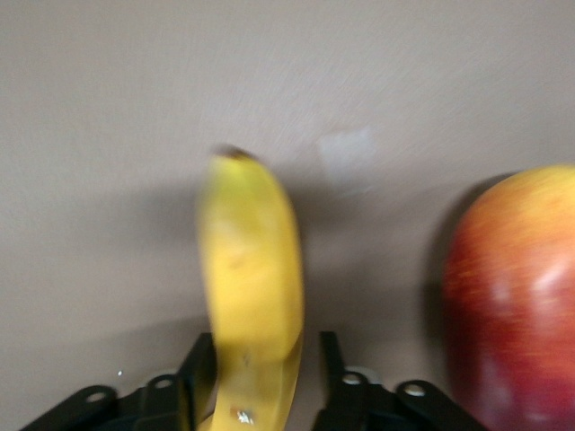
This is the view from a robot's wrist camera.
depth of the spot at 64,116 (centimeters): 16.2
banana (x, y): 252,261
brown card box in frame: No.
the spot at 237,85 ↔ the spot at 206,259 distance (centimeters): 8.4
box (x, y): Not found.
